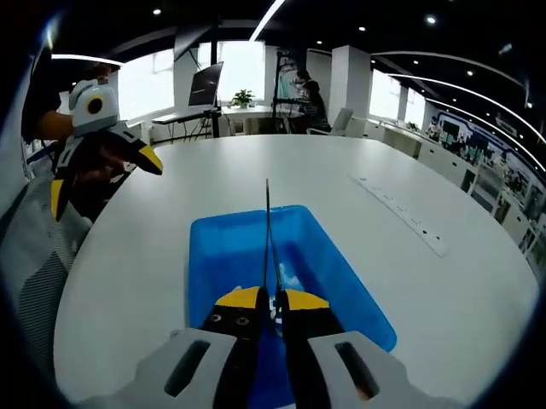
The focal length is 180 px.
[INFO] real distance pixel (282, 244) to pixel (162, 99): 475 cm
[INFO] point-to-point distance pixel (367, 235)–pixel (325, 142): 55 cm
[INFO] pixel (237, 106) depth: 283 cm
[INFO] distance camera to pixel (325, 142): 68 cm
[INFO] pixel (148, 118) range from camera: 320 cm
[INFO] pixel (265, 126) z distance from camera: 254 cm
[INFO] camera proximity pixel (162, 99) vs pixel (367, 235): Pixel (367, 235)
